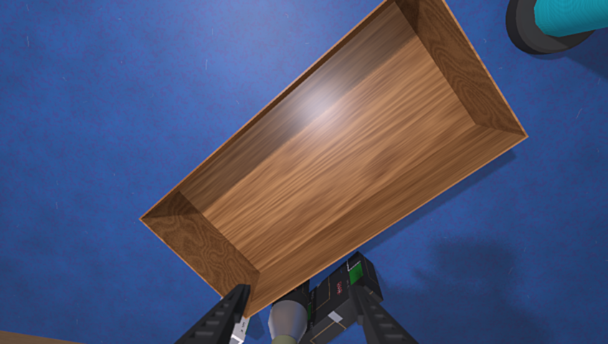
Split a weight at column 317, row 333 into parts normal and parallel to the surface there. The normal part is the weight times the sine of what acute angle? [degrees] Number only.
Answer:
90
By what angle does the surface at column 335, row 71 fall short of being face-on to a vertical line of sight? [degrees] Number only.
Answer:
0
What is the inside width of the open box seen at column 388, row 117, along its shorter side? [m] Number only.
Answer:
0.174
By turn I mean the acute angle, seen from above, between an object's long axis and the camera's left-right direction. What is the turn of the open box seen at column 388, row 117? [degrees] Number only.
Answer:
40
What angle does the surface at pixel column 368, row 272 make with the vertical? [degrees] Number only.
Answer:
0
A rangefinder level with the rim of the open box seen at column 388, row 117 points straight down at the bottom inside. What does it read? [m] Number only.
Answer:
0.086
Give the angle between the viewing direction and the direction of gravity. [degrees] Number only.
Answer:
18
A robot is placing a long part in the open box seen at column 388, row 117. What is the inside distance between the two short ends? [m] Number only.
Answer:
0.362
